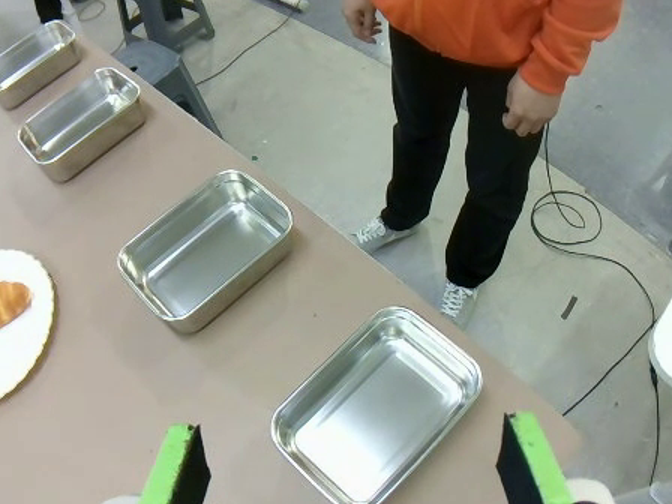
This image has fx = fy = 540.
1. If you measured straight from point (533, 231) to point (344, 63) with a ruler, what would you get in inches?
approx. 42.5 inches
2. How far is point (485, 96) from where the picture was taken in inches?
approx. 38.1 inches
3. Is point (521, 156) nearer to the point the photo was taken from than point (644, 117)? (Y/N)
Y
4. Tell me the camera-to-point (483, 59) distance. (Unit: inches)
approx. 31.3 inches
